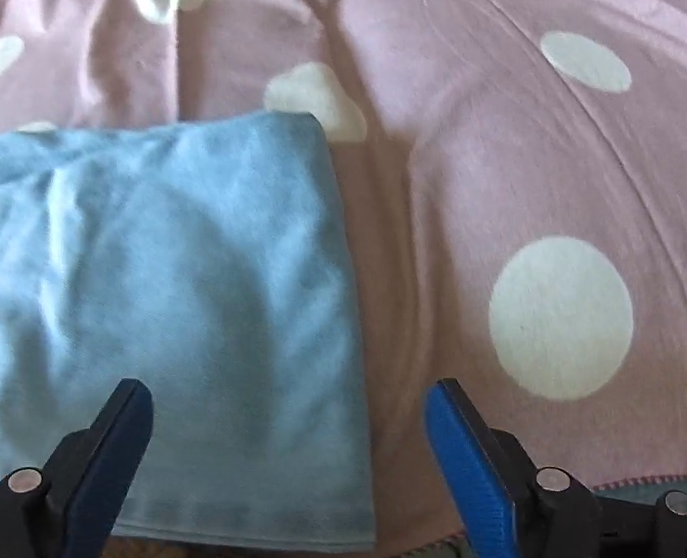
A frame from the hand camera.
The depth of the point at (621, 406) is 17.3 centimeters.
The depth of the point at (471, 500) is 8.7 centimeters.
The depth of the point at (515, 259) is 20.6 centimeters.
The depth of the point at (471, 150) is 23.3 centimeters.
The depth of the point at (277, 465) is 15.3 centimeters.
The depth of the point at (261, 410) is 16.4 centimeters.
